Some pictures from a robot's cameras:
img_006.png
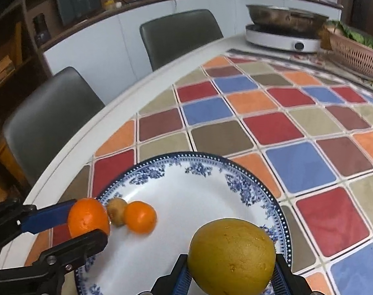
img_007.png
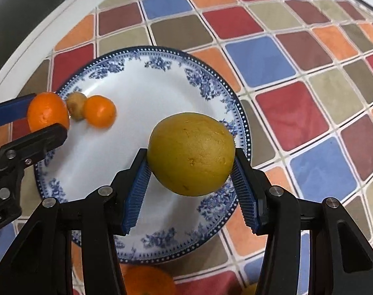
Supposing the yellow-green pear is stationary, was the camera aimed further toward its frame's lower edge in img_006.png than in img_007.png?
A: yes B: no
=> B: no
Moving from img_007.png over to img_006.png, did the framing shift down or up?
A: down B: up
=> B: up
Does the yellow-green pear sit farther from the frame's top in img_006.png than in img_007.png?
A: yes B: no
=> A: yes
